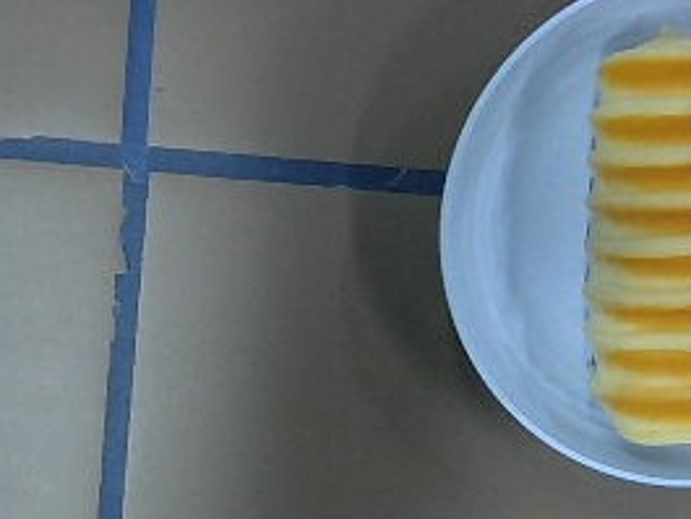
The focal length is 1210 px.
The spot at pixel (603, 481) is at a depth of 507 mm.
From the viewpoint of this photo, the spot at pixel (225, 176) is 476 mm away.
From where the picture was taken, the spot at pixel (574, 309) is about 493 mm away.
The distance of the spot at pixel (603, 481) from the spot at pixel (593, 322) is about 76 mm.
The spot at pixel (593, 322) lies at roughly 474 mm from the camera.
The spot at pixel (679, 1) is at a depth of 467 mm.
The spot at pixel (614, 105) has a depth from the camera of 459 mm.
